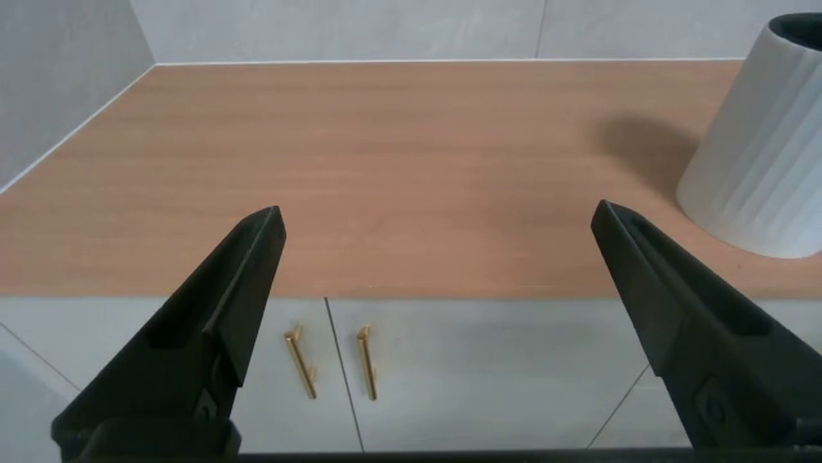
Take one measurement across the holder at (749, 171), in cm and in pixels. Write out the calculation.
Real size ≈ 20.6 cm
Opposite edges: (749, 52), (749, 251)
Size in the image = 251 - 52 = 199 px
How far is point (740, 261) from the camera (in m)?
0.45
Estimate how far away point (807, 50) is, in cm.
34.9
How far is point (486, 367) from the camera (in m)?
0.55
